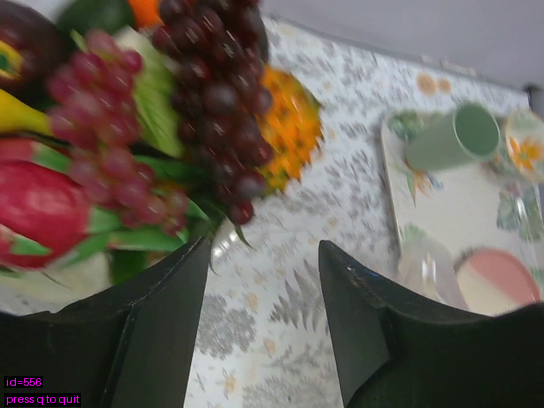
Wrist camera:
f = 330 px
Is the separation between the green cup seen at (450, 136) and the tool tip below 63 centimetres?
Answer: yes
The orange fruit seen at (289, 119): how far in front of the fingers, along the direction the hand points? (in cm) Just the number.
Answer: 13.5
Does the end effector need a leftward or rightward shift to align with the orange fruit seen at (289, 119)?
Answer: right
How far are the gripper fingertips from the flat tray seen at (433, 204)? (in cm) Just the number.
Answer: 44.7
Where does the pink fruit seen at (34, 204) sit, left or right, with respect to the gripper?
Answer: left
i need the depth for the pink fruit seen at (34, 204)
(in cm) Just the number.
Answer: 20.0
